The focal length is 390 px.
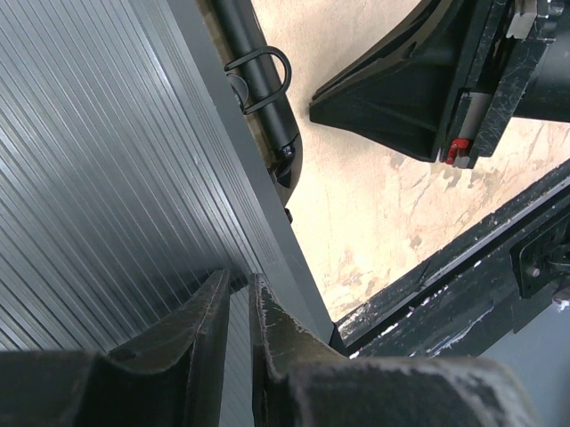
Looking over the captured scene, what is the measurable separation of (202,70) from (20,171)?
6.4cm

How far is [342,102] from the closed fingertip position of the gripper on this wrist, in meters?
0.13

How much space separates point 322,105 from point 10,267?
0.19 meters

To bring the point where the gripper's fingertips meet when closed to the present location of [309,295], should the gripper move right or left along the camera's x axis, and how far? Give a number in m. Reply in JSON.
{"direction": "right", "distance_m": 0.028}

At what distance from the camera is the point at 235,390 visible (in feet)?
0.54

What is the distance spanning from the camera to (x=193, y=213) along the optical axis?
136 millimetres

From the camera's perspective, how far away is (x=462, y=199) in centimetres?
35.8

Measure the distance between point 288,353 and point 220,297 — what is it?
0.158ft

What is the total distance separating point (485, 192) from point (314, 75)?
0.21 meters

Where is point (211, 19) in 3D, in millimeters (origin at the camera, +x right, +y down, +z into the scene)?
(-39, -103, 200)

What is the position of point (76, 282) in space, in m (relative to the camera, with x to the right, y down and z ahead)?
(-0.071, 0.023, 0.124)

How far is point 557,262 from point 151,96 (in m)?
0.47

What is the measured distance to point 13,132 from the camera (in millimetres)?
105

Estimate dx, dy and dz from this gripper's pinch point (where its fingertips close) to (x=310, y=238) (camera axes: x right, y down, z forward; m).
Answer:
(0.036, -0.006, 0.142)

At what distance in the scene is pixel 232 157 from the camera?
0.451 feet

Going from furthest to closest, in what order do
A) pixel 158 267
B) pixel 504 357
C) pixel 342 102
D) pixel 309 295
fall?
pixel 504 357 > pixel 342 102 > pixel 309 295 > pixel 158 267

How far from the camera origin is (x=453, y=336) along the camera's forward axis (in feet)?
1.31

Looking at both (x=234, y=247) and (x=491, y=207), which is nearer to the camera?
(x=234, y=247)

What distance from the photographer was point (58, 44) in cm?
10.5

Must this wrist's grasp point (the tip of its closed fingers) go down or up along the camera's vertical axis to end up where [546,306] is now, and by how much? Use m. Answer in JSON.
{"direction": "down", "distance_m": 0.084}

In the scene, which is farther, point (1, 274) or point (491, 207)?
point (491, 207)

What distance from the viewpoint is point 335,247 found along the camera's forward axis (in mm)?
303

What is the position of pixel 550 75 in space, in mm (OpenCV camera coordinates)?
(111, -58, 168)

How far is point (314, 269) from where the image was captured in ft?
0.98

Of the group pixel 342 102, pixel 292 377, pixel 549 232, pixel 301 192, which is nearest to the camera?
pixel 292 377

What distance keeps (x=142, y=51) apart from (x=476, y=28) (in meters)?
0.13

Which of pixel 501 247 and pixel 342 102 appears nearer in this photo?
pixel 342 102
